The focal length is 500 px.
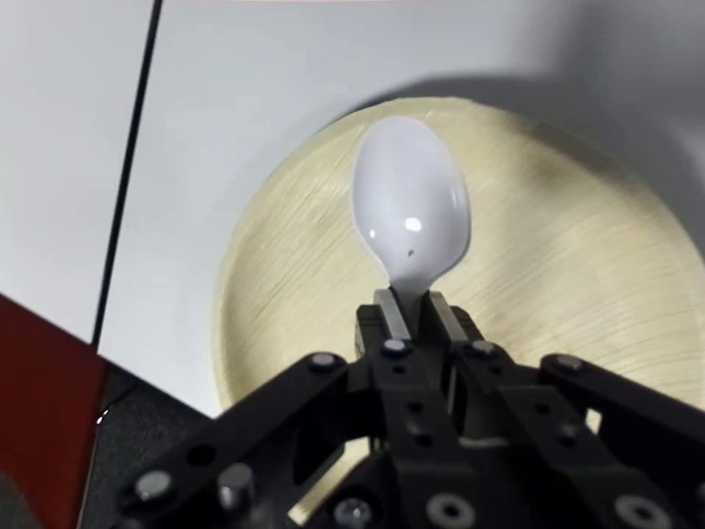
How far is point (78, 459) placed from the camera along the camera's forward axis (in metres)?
0.822

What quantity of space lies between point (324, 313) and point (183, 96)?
16.6 cm

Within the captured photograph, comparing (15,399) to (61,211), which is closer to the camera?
(61,211)

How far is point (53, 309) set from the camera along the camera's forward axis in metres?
0.380

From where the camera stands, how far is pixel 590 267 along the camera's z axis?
0.825 ft

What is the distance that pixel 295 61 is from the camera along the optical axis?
28.8 cm

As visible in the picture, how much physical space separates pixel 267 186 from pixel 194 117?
7.6 centimetres

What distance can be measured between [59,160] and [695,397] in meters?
0.415

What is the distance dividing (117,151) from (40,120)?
7.9 cm

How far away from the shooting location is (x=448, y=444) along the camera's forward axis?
0.284ft

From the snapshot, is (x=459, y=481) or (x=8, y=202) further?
(x=8, y=202)

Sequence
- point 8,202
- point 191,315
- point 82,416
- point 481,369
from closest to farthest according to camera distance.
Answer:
point 481,369
point 191,315
point 8,202
point 82,416

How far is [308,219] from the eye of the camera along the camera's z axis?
0.297m

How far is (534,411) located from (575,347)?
177 mm

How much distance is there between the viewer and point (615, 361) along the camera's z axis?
0.253 m

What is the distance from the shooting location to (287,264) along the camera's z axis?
0.304 m

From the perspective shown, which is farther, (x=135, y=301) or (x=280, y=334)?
(x=135, y=301)

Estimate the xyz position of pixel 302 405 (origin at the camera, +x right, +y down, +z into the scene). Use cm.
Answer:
(-1.0, 2.9, 10.3)

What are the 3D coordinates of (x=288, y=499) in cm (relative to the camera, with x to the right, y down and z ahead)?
(-1.3, 4.9, 10.4)

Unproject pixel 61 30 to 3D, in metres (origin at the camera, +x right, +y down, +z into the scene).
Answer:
(-0.208, -0.168, 0.343)

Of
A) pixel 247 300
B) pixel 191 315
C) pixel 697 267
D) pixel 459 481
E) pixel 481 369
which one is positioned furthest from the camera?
pixel 191 315

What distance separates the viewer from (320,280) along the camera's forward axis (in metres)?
0.299

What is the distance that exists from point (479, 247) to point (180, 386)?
225 mm
